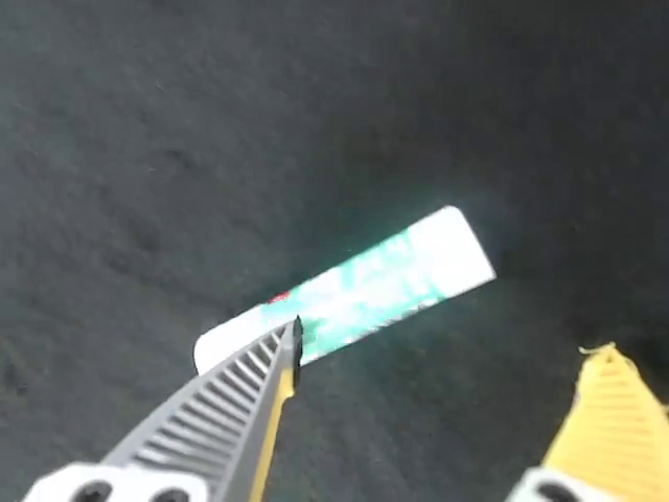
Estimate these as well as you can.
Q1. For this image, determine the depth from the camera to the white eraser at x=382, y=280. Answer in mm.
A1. Around 131 mm.

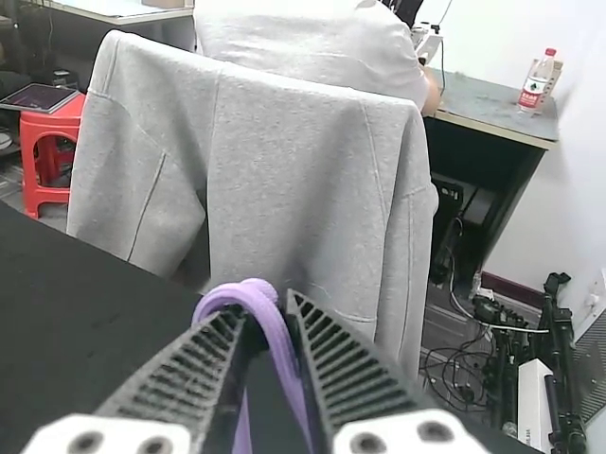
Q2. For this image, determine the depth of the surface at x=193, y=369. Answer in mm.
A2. Around 99 mm.

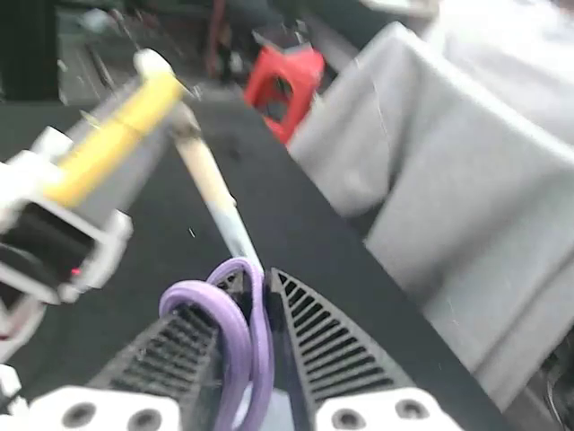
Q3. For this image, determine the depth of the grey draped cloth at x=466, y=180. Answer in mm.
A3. Around 585 mm.

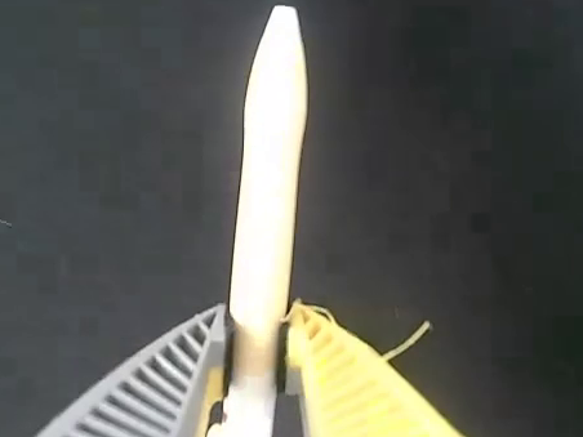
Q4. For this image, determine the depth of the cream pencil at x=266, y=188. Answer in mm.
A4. Around 117 mm.

